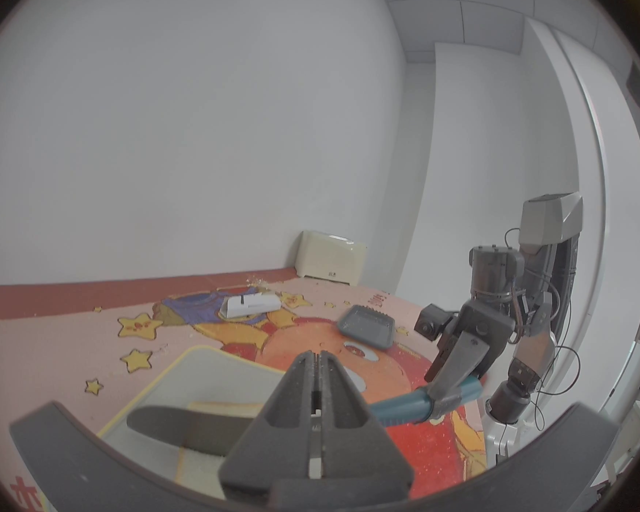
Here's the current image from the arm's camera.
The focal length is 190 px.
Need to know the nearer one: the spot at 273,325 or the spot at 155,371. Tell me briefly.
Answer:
The spot at 155,371, I think.
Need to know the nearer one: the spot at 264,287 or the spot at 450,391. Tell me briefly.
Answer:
The spot at 450,391, I think.
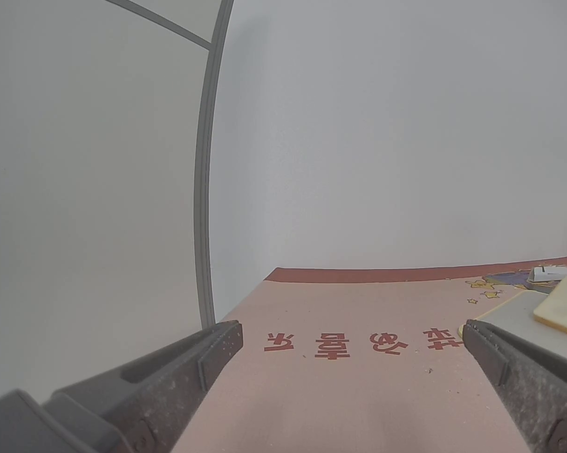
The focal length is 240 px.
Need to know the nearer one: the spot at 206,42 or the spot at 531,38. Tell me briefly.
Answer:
The spot at 206,42, I think.
